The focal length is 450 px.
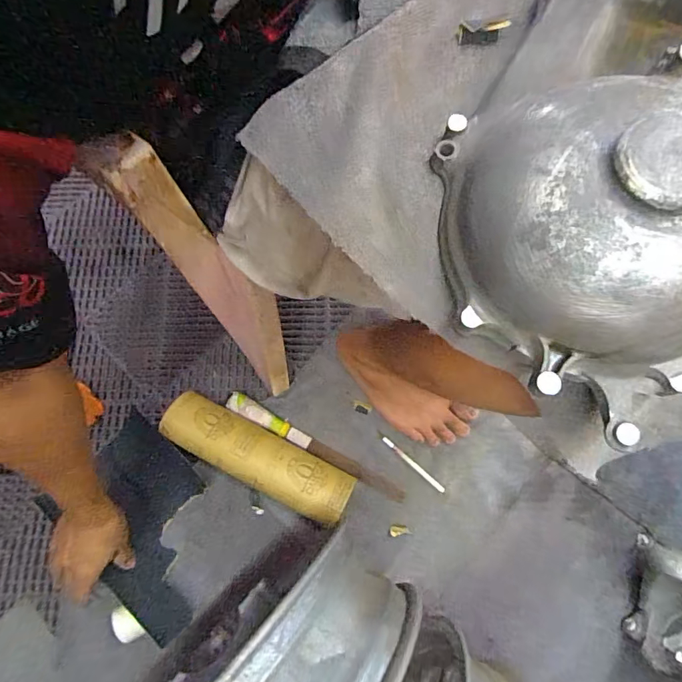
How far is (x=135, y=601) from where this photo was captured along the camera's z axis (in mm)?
599

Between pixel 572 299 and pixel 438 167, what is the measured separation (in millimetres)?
126

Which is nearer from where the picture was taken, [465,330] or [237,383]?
[465,330]

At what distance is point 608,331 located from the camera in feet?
0.71

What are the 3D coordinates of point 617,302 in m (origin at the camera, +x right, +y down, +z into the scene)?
(0.128, -0.018, 0.206)

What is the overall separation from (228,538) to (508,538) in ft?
1.33

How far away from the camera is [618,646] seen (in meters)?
0.61

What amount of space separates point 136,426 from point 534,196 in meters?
0.66

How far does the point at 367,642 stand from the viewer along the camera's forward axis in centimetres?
38.0

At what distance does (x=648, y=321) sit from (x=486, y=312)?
75mm

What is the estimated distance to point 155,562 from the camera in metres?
0.63

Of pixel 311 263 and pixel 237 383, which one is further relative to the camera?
pixel 237 383

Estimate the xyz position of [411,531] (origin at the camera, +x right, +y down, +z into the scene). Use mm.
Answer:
(102, 275, 642)

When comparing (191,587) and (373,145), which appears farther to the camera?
(191,587)

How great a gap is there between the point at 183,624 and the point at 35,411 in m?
0.40

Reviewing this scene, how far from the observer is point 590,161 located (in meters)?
0.21

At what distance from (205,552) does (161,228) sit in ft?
1.59

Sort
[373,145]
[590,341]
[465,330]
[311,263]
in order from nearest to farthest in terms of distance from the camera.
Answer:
[590,341] → [465,330] → [373,145] → [311,263]

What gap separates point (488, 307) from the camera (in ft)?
0.81

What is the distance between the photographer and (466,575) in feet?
2.07

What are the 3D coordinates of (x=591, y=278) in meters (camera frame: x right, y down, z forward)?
(0.116, -0.029, 0.206)

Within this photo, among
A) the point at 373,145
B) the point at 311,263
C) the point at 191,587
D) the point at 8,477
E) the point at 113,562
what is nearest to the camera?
the point at 373,145

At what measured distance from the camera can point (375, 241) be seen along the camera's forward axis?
0.29 meters
